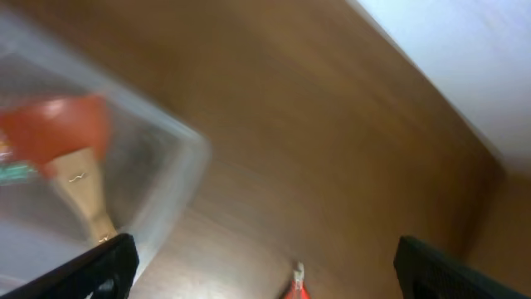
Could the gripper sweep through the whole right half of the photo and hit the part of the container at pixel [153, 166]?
no
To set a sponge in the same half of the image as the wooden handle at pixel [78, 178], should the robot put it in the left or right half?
left
